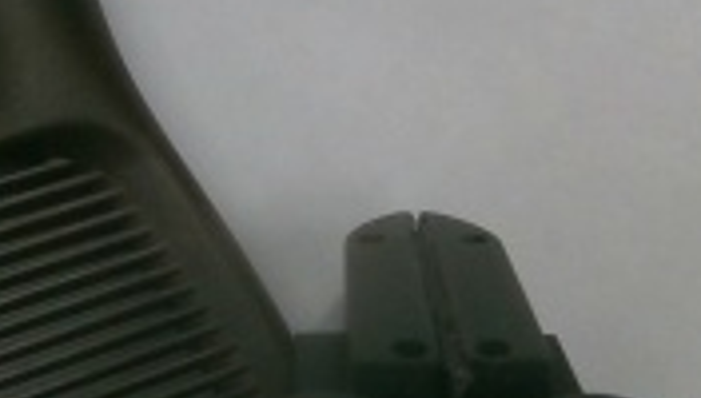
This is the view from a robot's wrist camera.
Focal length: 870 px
distance from camera to the comb seen at (9, 336):
0.087 m
viewer distance to the spot at (452, 384):
0.073 m
camera depth of the spot at (320, 360):
0.079 m
Distance (the spot at (575, 89), the spot at (452, 384)):
0.073 m
